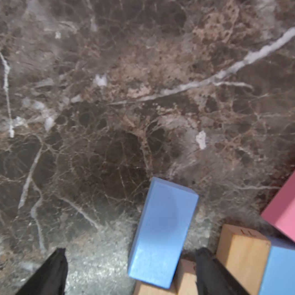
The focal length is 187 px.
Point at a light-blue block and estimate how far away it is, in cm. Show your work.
Location: (162, 234)
Opposite edges: (145, 282), (176, 184)
Span in the image = sqrt((176 - 145)^2 + (282 - 184)^2) = 103 px
Real span: about 6.3 cm
Distance from the camera = focal length * real span / span in the image = 187 * 6.3 / 103 = 11.4 cm
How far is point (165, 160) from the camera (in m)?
0.13
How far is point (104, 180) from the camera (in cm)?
13.0
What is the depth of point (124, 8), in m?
0.12
